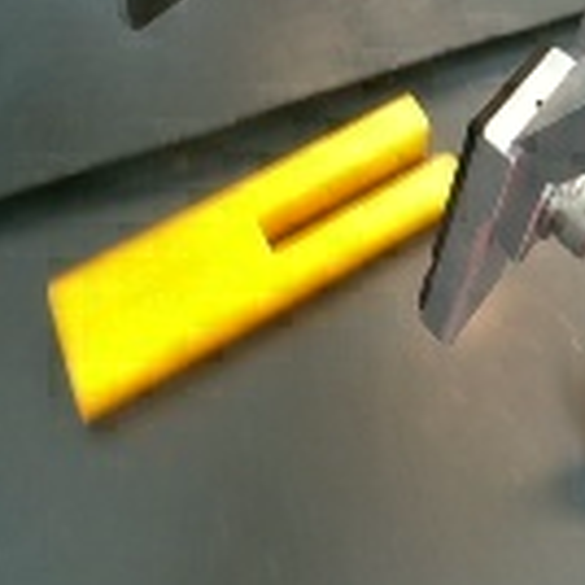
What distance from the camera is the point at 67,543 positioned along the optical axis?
21.0cm

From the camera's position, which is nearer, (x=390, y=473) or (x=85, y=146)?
(x=390, y=473)

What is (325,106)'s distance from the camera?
29.2cm

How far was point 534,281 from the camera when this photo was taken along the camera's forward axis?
25.1 centimetres

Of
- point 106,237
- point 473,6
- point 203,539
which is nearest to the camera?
point 203,539

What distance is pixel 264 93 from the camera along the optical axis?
0.278m

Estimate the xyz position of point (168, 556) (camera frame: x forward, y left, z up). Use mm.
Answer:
(208, 38, -60)

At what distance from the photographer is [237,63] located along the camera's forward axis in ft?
0.901

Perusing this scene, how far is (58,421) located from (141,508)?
39mm

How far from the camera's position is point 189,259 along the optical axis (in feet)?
0.784

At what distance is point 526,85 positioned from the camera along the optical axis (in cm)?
10.9

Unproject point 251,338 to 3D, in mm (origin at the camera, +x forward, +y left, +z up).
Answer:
(242, 15, -12)

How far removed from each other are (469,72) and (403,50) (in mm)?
32

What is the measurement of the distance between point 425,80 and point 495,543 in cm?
15.3

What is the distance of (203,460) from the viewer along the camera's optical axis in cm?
22.2

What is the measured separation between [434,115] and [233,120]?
3.31 inches

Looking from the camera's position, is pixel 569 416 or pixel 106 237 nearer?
pixel 569 416

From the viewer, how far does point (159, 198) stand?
272 millimetres

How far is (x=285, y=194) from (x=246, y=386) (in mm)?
56

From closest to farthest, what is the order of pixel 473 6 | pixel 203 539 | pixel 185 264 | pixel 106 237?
pixel 203 539
pixel 185 264
pixel 106 237
pixel 473 6

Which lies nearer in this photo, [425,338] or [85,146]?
[425,338]

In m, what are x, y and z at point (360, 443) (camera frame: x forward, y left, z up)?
(0.225, -0.022, -0.036)

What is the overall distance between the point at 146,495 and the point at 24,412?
0.051 metres
